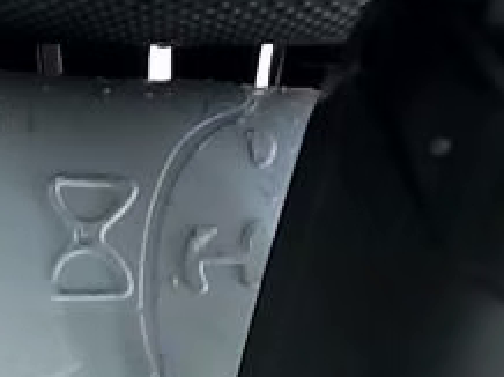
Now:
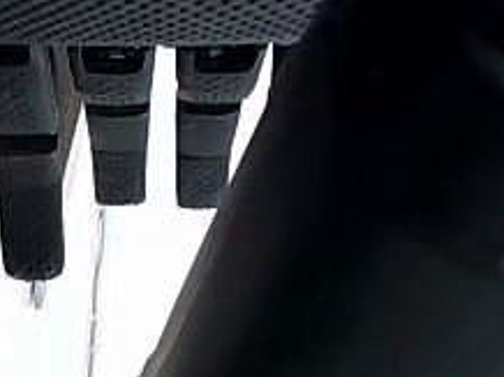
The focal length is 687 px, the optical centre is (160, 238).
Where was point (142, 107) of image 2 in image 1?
moved
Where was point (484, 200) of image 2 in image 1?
on the gripper
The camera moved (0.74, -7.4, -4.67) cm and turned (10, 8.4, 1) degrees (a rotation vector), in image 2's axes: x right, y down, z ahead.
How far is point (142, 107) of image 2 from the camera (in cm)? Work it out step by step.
Match in image 1: it moved, so can't triangulate
Depth ≈ 14.6 cm
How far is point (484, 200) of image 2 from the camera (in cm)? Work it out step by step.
Match in image 1: it moves with the camera, so can't triangulate
Depth ≈ 4.5 cm
